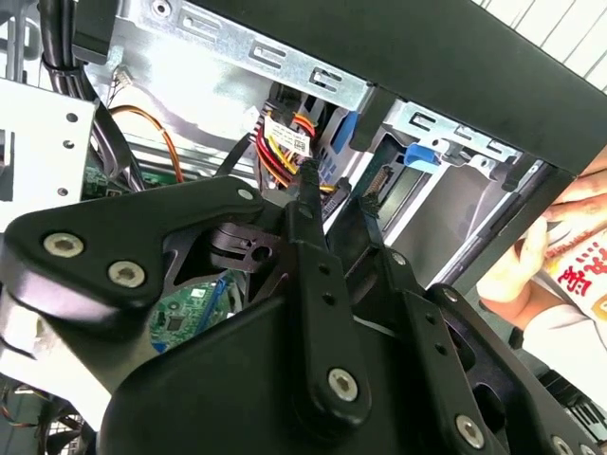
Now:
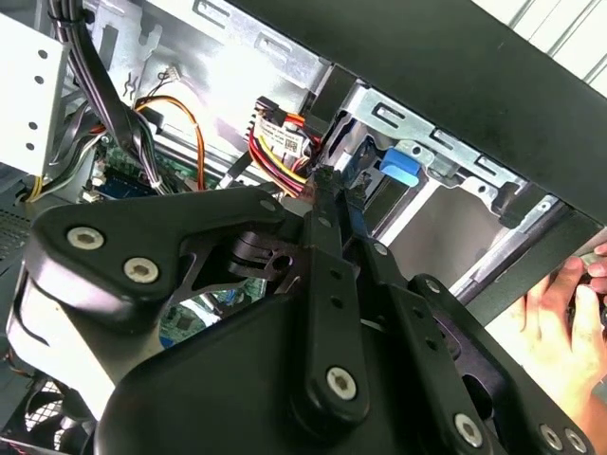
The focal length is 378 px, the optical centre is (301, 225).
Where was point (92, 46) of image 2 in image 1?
[92, 87]
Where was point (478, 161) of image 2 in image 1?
[489, 145]
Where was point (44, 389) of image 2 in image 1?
[52, 431]
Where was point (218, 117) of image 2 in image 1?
[180, 116]
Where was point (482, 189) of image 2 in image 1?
[483, 163]
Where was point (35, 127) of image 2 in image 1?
[64, 192]
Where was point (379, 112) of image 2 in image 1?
[415, 120]
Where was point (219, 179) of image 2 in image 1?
[194, 179]
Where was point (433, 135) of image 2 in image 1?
[457, 131]
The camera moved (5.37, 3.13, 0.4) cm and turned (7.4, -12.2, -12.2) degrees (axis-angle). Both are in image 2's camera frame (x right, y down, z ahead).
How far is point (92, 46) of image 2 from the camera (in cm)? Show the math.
Match in image 1: (92, 87)
Lens distortion: small
Corrected for the turn = (92, 87) rotated by (-7.4, 12.2, 12.2) degrees = (217, 120)
Shift in x = 217 − 92 = 125 px
Pixels from centre = 217 − 301 = -84 px
Depth = (focal length × move right − pixels from centre × move ahead) ÷ shift = (378 × 5.37 − (-84) × 0.4) ÷ 125 = (2029.86 − (-33.6)) ÷ 125 = 2063.46 ÷ 125 = 16.5 cm
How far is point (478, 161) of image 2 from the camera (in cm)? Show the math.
Match in image 1: (489, 145)
Lens distortion: small
Corrected for the turn = (489, 145) rotated by (-7.4, 12.2, 12.2) degrees = (609, 243)
Shift in x = 609 − 478 = 131 px
Pixels from centre = 609 − 301 = 308 px
Depth = (focal length × move right − pixels from centre × move ahead) ÷ shift = (378 × 5.37 − 308 × 0.4) ÷ 131 = (2029.86 − 123.2) ÷ 131 = 1906.66 ÷ 131 = 14.6 cm
